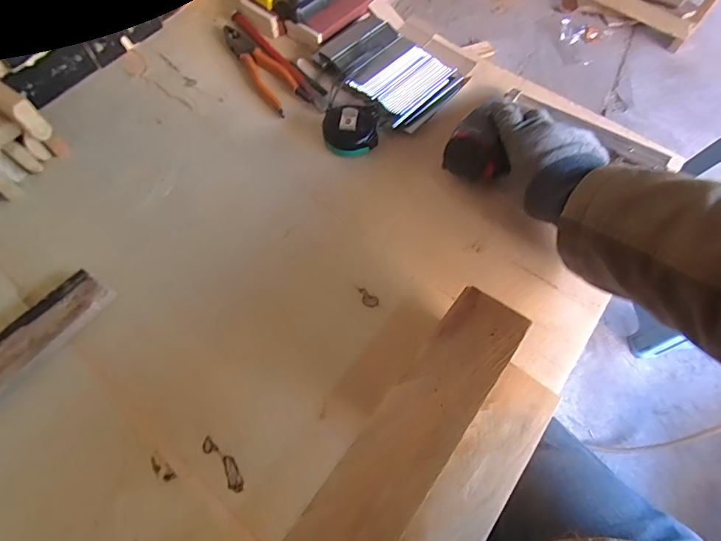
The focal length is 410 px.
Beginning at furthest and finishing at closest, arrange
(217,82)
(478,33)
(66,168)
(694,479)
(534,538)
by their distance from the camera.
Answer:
(478,33)
(694,479)
(217,82)
(66,168)
(534,538)

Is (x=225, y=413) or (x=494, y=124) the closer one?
(x=225, y=413)

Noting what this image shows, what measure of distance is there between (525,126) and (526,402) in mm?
273

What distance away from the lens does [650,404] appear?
95.5 centimetres

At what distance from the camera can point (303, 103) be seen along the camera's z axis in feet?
1.813

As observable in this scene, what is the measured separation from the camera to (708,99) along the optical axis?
1.355 m

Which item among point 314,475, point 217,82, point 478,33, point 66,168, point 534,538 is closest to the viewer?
point 314,475

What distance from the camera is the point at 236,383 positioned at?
1.323ft

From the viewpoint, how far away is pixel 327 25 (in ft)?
1.919

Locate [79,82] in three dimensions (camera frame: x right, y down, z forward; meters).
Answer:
(-0.387, -0.258, 0.567)

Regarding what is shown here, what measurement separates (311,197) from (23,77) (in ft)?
1.295

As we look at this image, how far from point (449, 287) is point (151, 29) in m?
0.581

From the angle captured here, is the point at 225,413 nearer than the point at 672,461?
Yes

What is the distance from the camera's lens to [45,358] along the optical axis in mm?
399

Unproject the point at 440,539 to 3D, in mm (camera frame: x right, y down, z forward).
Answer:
(65, 219, 335)

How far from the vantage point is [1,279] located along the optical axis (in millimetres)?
449

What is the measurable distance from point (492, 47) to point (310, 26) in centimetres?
116.0

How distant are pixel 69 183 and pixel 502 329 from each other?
0.523 metres

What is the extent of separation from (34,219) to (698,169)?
44.17 inches

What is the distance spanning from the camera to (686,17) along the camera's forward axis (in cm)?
135.8

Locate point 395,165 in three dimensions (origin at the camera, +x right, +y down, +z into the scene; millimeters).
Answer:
(43, -130, 509)

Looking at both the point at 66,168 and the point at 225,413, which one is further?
the point at 66,168

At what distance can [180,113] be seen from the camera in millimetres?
554
